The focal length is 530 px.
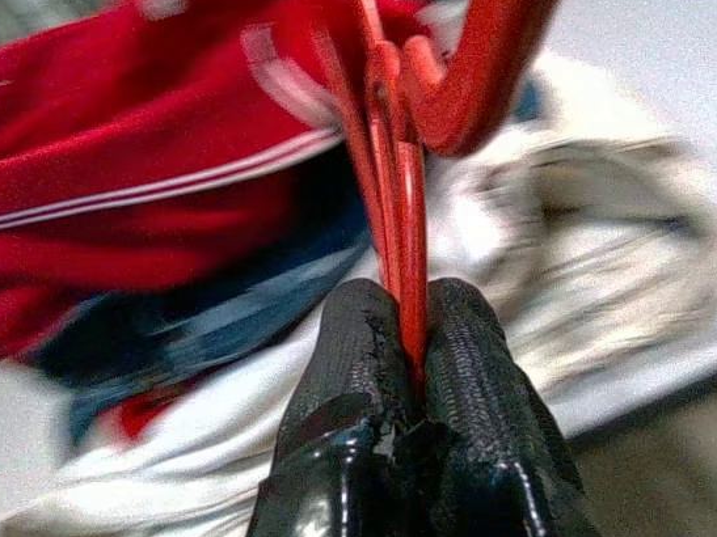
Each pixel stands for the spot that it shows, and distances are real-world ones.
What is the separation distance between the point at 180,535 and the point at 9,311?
159 millimetres

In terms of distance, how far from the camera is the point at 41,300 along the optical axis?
0.309 meters

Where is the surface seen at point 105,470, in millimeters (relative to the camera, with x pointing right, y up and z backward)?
(-135, -108, -285)

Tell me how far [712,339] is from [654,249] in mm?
51

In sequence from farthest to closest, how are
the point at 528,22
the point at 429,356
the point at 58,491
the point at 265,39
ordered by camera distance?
the point at 58,491
the point at 265,39
the point at 429,356
the point at 528,22

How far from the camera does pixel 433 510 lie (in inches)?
2.44

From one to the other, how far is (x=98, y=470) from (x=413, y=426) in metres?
0.282

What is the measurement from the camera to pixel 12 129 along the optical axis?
0.283 metres

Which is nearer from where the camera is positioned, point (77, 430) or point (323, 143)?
point (323, 143)

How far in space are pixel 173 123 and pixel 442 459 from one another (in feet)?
0.706

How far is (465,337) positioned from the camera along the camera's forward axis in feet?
0.242

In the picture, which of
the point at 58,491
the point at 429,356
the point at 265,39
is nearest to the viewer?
the point at 429,356

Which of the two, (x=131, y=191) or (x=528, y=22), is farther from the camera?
(x=131, y=191)

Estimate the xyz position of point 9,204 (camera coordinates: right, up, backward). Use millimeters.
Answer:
(-170, 31, -259)

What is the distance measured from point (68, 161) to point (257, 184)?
86mm

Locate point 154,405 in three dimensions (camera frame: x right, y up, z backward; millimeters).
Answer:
(-110, -73, -286)

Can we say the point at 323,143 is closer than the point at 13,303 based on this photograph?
Yes

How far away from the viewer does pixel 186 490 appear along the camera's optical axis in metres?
0.273

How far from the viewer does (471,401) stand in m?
0.064

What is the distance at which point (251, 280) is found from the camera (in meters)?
0.297

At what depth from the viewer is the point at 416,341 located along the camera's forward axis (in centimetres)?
7.8

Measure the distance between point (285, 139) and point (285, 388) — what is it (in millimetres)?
123

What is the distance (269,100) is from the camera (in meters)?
0.228
